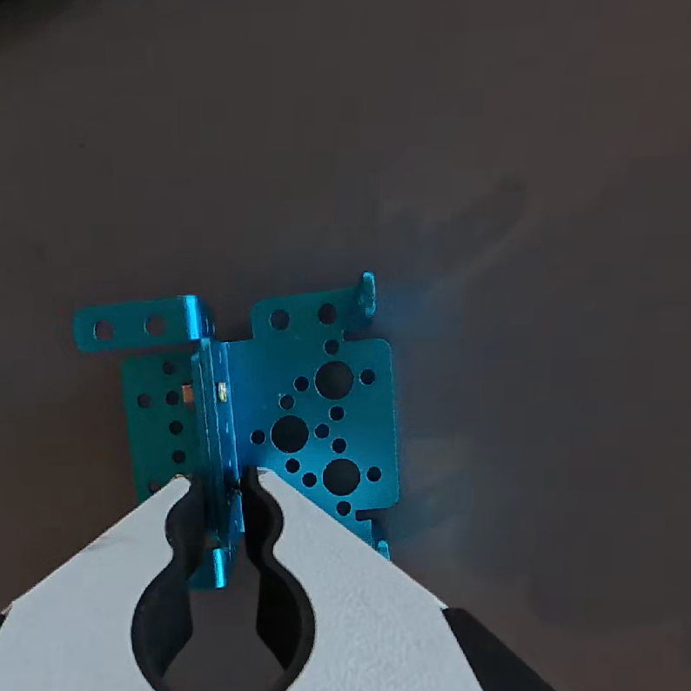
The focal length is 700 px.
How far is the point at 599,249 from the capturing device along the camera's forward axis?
14.7 cm

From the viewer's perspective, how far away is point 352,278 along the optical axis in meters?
0.16

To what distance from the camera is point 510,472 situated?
0.15 metres

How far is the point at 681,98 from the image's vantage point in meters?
0.14

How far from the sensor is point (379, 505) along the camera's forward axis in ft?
0.49

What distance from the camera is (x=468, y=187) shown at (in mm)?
155

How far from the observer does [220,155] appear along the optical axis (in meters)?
0.17

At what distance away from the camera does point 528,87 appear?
0.15 metres
